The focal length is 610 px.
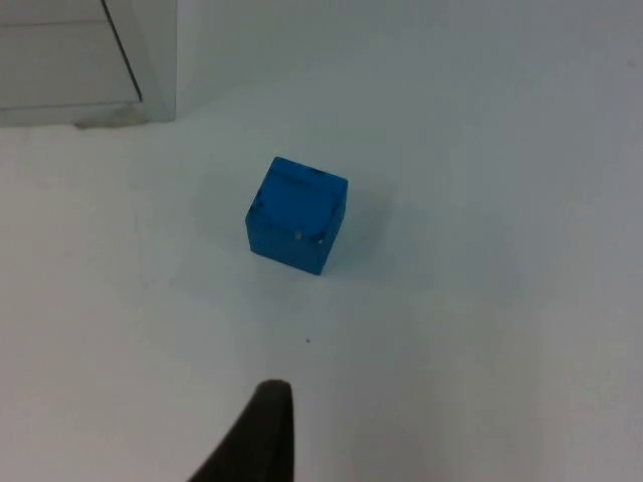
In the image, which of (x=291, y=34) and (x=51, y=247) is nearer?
(x=51, y=247)

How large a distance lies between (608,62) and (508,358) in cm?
26.7

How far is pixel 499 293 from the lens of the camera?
1.325 feet

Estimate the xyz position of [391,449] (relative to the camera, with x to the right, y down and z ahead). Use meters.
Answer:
(0.042, 0.112, 0.360)

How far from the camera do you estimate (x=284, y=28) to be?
503mm

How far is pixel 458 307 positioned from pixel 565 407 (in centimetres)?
8.6

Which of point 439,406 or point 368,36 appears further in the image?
point 368,36

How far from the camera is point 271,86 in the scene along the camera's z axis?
47.6 centimetres

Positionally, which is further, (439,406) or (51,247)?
(51,247)

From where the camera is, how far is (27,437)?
14.19 inches

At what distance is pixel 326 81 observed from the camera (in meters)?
0.48

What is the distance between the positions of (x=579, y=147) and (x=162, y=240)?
309 millimetres

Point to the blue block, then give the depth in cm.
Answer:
(296, 213), 37.0 cm

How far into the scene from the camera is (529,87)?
47.9 centimetres

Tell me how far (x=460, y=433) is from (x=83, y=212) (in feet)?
0.94

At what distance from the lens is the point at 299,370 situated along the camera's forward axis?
14.95 inches

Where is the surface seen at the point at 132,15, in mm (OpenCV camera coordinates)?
(-112, -145, 367)

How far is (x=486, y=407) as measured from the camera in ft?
1.22
